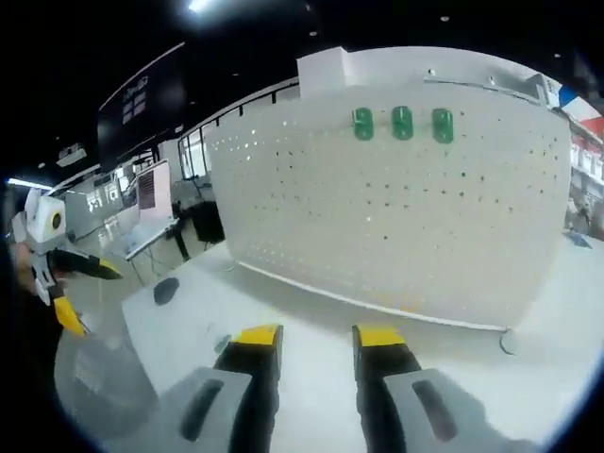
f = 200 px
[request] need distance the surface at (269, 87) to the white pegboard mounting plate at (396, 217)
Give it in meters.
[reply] 4.434m
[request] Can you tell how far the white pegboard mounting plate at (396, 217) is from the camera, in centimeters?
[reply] 25.9cm
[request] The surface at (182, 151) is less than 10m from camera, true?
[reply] Yes
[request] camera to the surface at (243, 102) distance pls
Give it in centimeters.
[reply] 379.2cm
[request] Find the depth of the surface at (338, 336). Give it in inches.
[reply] 11.7in
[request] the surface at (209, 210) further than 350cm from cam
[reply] No
